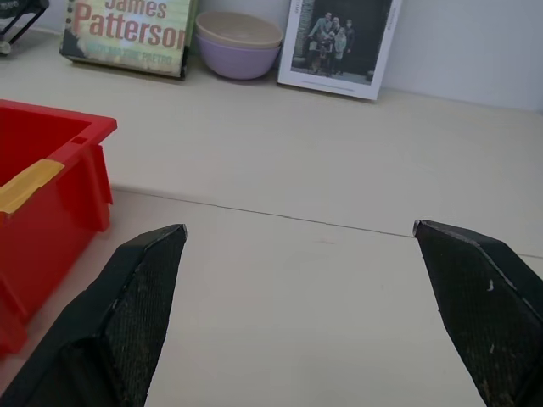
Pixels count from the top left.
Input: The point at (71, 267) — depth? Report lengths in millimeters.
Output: 231 millimeters
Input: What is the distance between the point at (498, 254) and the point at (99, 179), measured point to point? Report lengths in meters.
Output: 0.24 meters
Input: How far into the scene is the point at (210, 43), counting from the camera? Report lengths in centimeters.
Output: 49 centimeters
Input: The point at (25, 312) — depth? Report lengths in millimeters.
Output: 183 millimeters
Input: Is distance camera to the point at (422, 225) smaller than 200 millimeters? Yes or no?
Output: yes
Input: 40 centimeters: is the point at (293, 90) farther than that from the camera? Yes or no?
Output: yes
